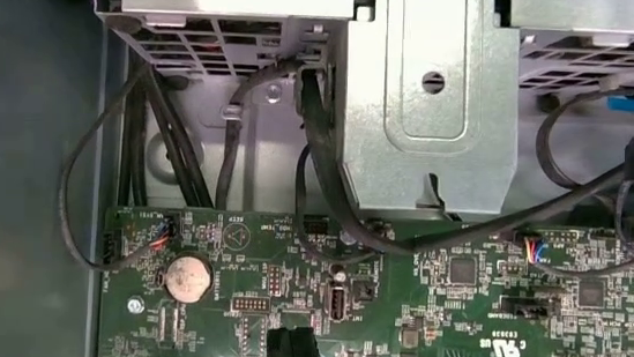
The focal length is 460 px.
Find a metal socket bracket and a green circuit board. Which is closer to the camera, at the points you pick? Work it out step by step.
Metal socket bracket: at (427, 77), depth ~ 12.6 cm
Green circuit board: at (465, 320), depth ~ 20.3 cm
Comparison: 12.6 < 20.3
Answer: metal socket bracket
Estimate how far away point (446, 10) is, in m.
0.126
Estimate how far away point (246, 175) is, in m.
0.222
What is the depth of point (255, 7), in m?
0.130
